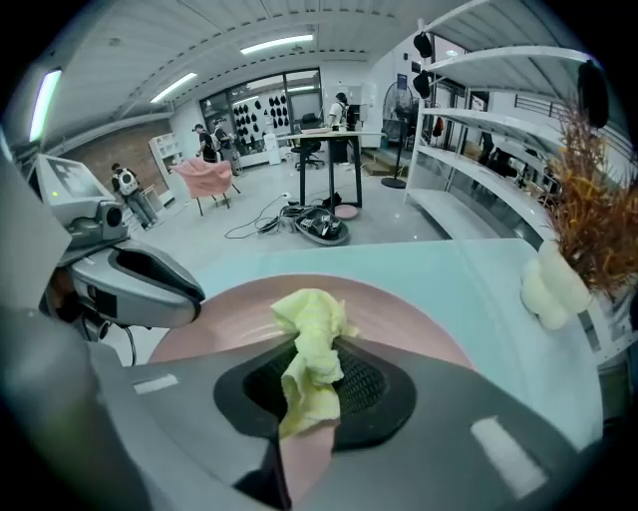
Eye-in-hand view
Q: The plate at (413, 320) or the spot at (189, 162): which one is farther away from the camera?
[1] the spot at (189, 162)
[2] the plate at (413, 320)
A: [1] the spot at (189, 162)
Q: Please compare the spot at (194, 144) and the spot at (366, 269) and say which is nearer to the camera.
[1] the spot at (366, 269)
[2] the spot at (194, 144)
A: [1] the spot at (366, 269)
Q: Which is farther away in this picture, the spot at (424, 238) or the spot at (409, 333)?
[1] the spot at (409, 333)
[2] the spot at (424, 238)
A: [2] the spot at (424, 238)
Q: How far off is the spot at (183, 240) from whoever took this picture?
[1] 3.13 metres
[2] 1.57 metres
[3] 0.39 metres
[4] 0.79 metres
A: [2] 1.57 metres
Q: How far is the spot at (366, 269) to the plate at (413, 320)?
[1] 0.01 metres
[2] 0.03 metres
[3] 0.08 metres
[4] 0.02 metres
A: [3] 0.08 metres
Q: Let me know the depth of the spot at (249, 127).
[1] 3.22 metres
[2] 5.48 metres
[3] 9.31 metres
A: [1] 3.22 metres
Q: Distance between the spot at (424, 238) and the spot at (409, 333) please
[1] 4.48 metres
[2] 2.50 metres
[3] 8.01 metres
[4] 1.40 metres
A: [4] 1.40 metres
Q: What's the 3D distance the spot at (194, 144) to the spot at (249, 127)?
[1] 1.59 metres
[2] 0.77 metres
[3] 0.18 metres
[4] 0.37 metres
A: [1] 1.59 metres
